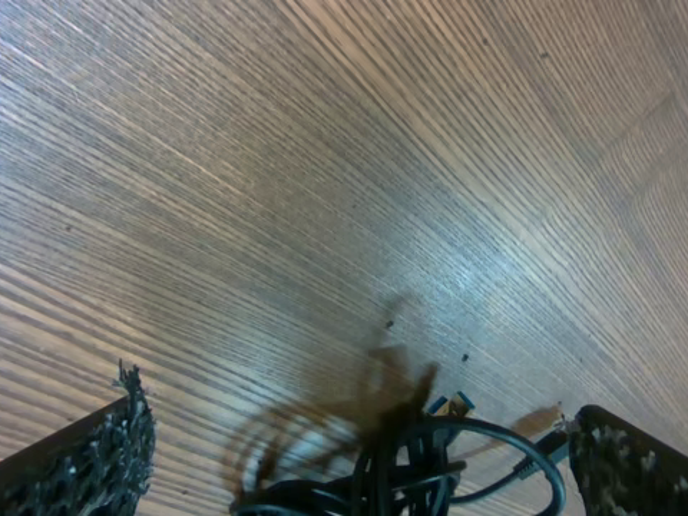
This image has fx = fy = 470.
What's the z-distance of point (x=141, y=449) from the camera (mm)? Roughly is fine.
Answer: 93
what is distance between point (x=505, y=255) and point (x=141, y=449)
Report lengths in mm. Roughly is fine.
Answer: 176
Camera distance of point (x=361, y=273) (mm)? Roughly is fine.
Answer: 201
